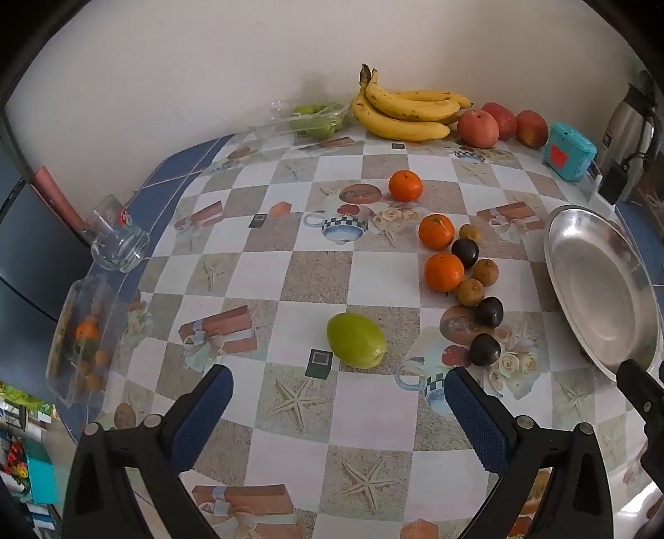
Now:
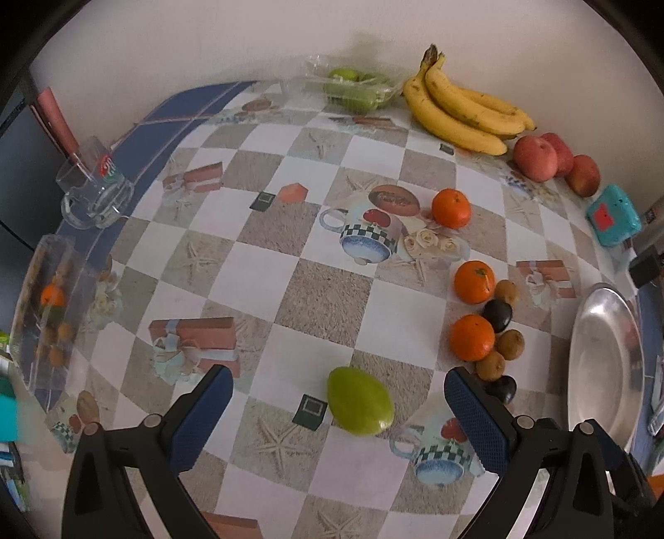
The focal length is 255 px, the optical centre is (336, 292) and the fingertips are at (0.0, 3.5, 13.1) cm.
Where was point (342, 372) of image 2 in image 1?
[337, 319]
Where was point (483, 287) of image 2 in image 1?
[442, 230]
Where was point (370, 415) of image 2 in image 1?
[365, 346]
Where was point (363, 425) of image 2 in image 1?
[362, 356]
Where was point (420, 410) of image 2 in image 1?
[416, 344]
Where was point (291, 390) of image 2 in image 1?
[300, 349]
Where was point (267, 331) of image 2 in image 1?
[275, 308]
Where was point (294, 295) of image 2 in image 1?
[292, 278]
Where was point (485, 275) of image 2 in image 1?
[440, 221]
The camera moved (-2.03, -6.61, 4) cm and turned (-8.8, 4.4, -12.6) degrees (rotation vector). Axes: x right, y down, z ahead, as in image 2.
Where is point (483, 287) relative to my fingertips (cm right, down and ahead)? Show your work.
In image 1: (442, 230)
Lens distortion: large, but it has little effect on this depth
Without the rotation = (442, 230) rotated by (8.8, -4.4, 12.6) degrees = (439, 213)
Disparity in y = 213 − 287 = -74 px
Pixels from centre = 213 − 292 = -79 px
Depth = (focal length × move down − pixels from centre × move ahead) ÷ disparity = (255 × (-6.61) − (-79) × 4) ÷ (-74) = (-1685.55 − (-316)) ÷ (-74) = -1369.55 ÷ (-74) = 18.5 cm
Right of the camera ≈ 12.1 cm
Down from the camera ≈ -0.4 cm
Offset = (right, down, depth) − fingertips = (12.1, -0.4, 18.5) − (0.0, 3.5, 13.1) = (12.1, -3.9, 5.4) cm
Between the fingers? no
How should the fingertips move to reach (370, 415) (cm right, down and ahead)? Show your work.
In image 1: (365, 346)
Lens distortion: too large to triangulate
Estimated depth ≈ 14.2 cm
Right of the camera ≈ 2.1 cm
Down from the camera ≈ 7.5 cm
Offset = (right, down, depth) − fingertips = (2.1, 7.5, 14.2) − (0.0, 3.5, 13.1) = (2.1, 4.0, 1.1) cm
Between the fingers? no
